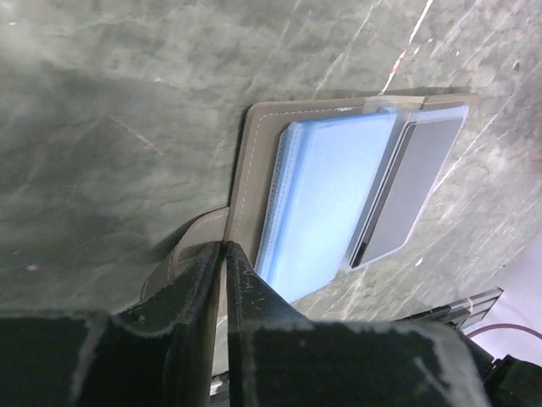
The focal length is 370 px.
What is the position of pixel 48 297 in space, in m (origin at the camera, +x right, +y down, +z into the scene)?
(-0.072, 0.030, 0.112)

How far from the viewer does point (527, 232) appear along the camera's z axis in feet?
1.809

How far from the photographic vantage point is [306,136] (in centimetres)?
13.0

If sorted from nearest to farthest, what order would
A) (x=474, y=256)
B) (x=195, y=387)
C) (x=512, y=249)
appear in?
1. (x=195, y=387)
2. (x=474, y=256)
3. (x=512, y=249)

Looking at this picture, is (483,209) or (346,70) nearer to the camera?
(346,70)

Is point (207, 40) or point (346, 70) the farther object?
point (346, 70)

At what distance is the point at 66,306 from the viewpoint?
118 mm

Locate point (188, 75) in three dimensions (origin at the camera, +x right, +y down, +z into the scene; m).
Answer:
(-0.024, -0.037, 0.105)

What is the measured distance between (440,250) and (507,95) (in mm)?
143

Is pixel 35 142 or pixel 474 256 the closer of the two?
pixel 35 142

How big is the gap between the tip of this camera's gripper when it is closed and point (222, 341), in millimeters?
70

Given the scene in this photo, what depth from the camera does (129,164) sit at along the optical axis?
107mm

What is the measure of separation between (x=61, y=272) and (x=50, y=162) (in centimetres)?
3.9

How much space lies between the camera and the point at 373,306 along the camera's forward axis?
0.310m

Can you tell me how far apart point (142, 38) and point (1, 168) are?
0.159 ft

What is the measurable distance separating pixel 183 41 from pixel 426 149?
14.2cm

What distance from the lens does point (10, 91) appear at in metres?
0.078

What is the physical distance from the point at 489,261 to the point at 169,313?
52.1 cm

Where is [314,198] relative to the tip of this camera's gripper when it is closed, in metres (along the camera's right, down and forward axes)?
(0.037, -0.020, 0.003)

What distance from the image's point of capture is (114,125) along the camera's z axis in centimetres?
9.8

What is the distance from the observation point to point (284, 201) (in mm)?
142

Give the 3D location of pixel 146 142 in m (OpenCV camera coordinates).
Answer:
(-0.037, -0.018, 0.106)

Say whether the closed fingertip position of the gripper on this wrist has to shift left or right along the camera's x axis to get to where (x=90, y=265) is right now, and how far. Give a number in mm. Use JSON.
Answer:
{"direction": "left", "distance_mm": 40}

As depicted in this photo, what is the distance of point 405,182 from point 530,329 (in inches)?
25.50

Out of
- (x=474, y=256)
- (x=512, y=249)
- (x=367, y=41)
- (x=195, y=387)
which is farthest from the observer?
(x=512, y=249)

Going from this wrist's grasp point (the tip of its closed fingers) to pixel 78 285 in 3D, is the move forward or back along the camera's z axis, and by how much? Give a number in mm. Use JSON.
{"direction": "back", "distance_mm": 31}

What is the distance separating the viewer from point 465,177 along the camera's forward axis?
11.28 inches
